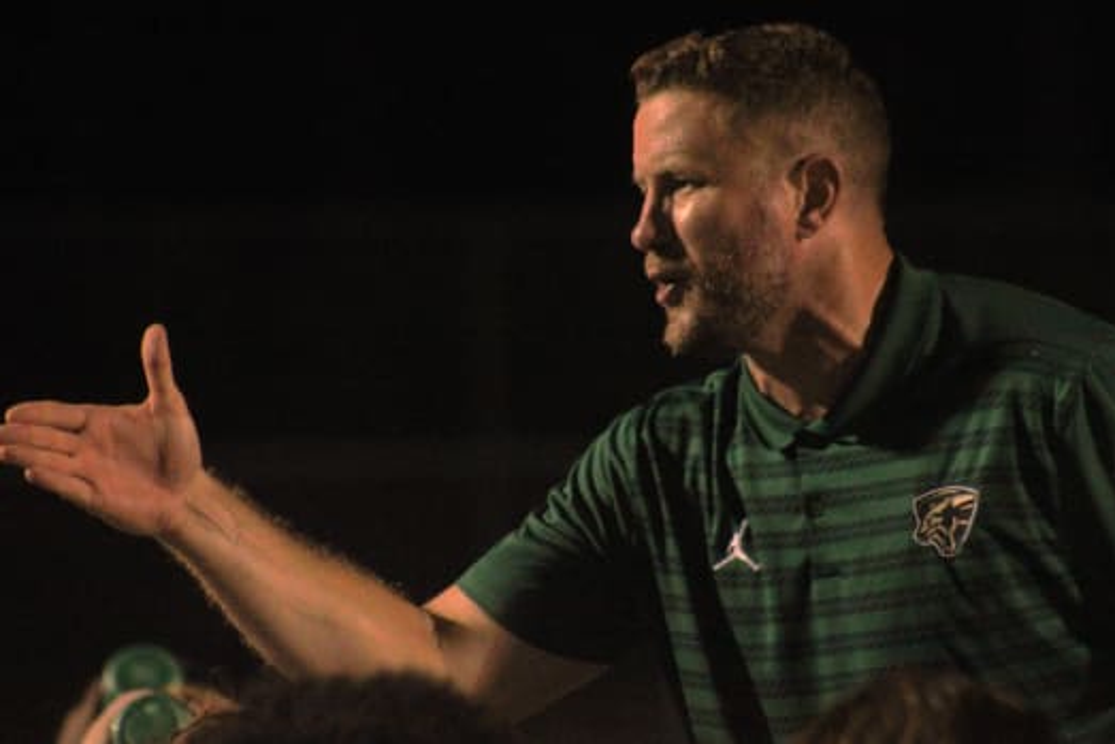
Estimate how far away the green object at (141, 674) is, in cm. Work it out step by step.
Endpoints: (99, 686), (183, 666)
Actual size: about 11.8 cm
Size in the image = sqrt((183 - 99)^2 + (686 - 666)^2) = 86 px
Focal length: about 4980 px
Distance from the camera = focal length * actual size / size in the image = 4980 * 11.8 / 86 = 683.3 cm
